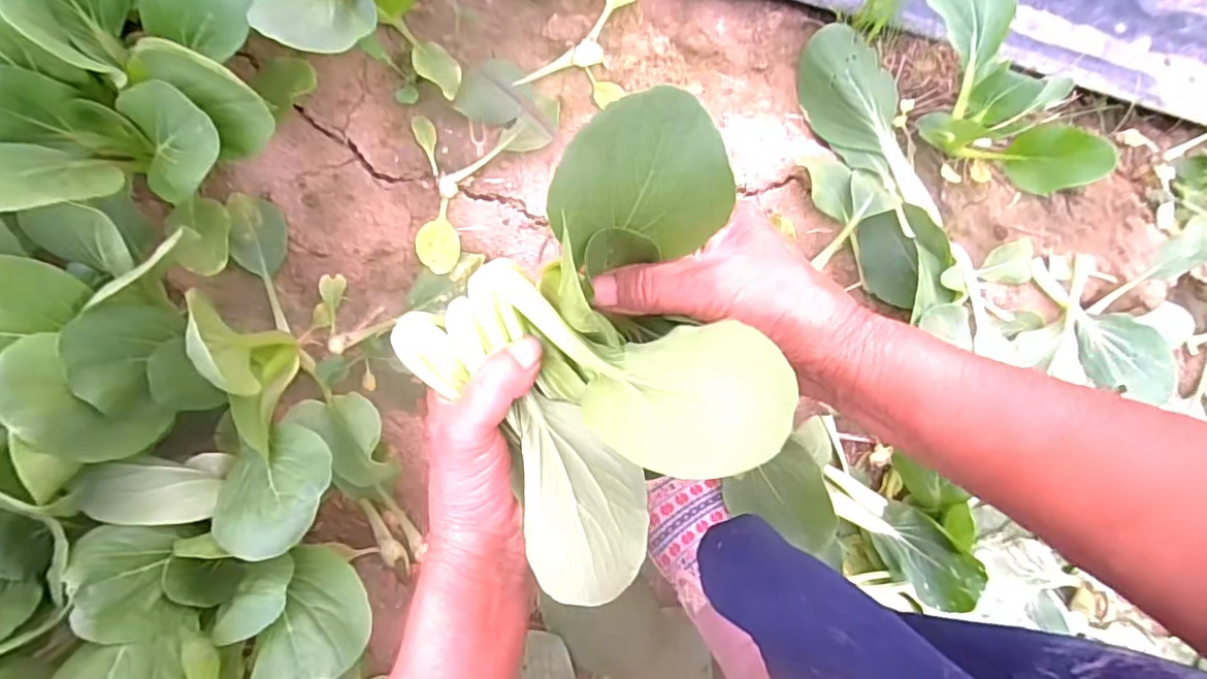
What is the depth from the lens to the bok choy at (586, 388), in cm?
26.7
